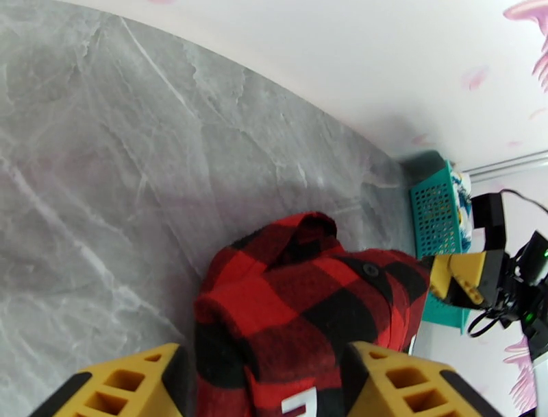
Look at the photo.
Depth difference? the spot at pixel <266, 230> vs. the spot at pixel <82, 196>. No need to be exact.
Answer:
Looks like 6 centimeters.
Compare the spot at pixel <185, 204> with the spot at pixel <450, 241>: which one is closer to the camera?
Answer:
the spot at pixel <185, 204>
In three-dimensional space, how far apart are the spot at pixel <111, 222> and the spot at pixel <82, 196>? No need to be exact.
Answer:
Somewhere around 2 centimeters.
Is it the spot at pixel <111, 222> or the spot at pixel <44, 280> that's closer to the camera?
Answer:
The spot at pixel <44, 280> is nearer.
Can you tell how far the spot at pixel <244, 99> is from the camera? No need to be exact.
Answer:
The depth is 23 centimeters.
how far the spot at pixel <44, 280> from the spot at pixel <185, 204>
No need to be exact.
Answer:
Roughly 10 centimeters in a straight line.
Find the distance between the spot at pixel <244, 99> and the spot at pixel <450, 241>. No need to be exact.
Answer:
Estimated: 45 centimeters.
